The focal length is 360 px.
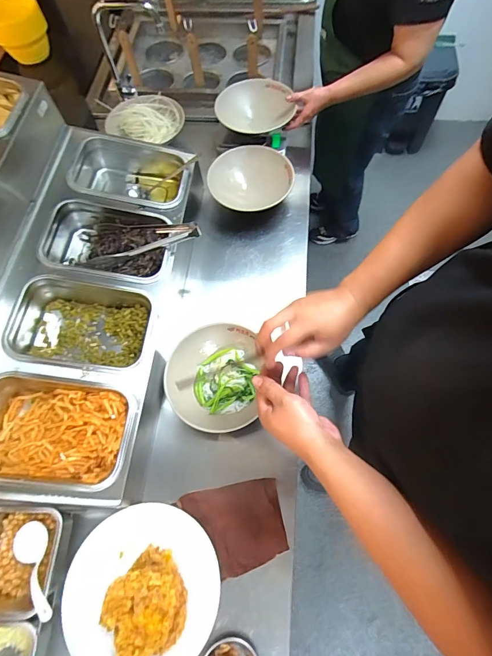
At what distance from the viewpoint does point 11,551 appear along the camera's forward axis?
23.97 inches

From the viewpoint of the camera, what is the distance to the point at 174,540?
0.62 metres

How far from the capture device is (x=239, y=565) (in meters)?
0.61

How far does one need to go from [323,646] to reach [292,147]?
1.65m

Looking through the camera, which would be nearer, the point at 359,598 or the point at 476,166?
the point at 476,166

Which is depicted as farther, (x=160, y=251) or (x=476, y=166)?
(x=160, y=251)

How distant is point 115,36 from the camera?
126.6 cm

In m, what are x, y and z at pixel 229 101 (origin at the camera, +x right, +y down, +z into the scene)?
(-0.044, -0.633, 1.024)

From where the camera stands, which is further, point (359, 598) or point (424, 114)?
point (424, 114)

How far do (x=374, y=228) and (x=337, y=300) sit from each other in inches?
75.34

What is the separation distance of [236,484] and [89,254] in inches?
21.79

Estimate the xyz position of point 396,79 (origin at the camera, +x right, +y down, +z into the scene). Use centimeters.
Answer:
(40.8, -67.1, 96.6)

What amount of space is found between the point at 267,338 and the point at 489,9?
1.94 meters

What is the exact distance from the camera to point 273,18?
4.523ft

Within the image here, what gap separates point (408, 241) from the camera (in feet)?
1.54

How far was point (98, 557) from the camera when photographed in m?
0.61

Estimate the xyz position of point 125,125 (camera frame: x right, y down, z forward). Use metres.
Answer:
(-0.331, -0.562, 1.029)

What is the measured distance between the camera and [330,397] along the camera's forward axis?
1.56m

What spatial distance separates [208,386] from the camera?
71.2cm

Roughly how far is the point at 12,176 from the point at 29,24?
61.1 centimetres

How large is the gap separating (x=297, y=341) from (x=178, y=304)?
62.3 centimetres

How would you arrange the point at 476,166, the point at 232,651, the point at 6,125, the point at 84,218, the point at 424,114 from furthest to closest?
the point at 424,114 > the point at 84,218 > the point at 6,125 > the point at 232,651 > the point at 476,166

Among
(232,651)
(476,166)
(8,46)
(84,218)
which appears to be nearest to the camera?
(476,166)
